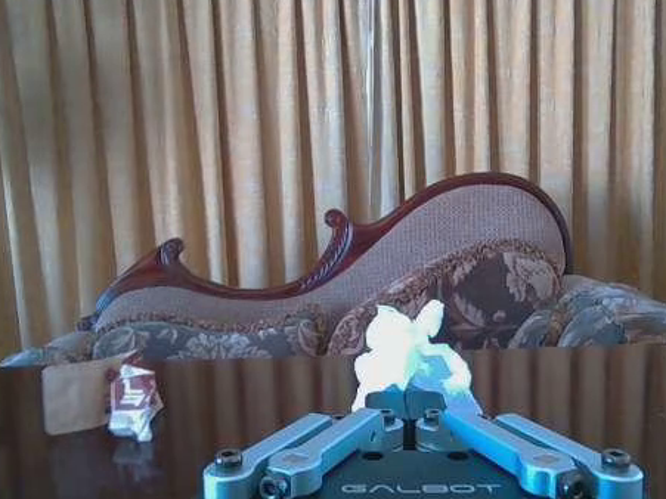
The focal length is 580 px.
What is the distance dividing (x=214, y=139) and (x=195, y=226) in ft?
1.263

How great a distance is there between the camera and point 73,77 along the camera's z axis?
8.264ft

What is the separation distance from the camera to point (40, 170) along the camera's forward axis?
2.567 m

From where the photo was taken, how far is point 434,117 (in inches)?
97.80

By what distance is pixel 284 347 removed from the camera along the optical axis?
174.7 cm

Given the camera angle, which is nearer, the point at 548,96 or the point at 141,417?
the point at 141,417

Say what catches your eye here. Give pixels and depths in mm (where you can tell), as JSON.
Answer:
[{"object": "carton", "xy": [74, 394], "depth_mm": 598}, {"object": "scrap", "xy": [408, 344]}]

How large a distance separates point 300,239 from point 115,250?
81.7 cm

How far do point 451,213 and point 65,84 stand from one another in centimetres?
172.8

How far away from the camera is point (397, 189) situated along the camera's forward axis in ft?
8.194

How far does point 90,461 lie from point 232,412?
14.4 cm

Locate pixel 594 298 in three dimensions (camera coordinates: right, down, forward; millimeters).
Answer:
(730, 138, 1561)

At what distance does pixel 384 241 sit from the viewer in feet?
6.503

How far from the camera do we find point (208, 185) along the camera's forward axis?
8.302 feet

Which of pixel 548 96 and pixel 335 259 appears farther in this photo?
pixel 548 96

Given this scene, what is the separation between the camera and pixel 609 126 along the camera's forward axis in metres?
2.441

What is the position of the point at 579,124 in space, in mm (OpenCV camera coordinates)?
(1074, -545, 2458)

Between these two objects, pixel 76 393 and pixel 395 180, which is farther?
pixel 395 180
